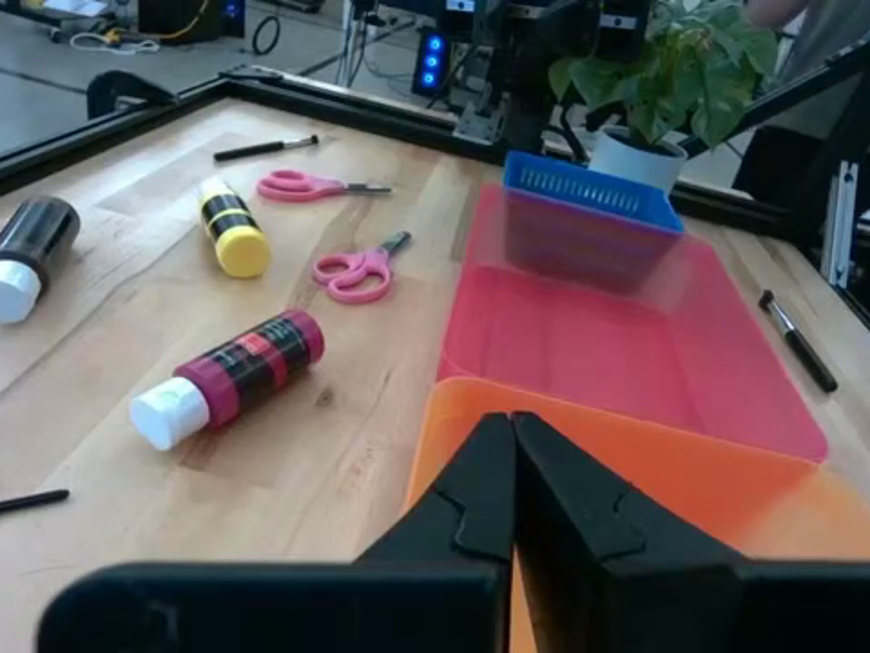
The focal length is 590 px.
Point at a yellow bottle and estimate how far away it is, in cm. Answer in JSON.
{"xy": [231, 227], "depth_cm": 38.4}
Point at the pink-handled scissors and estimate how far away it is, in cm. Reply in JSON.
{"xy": [339, 269], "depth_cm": 43.4}
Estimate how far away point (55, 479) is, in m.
0.243
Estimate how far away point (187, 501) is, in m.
0.248
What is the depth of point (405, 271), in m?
0.451
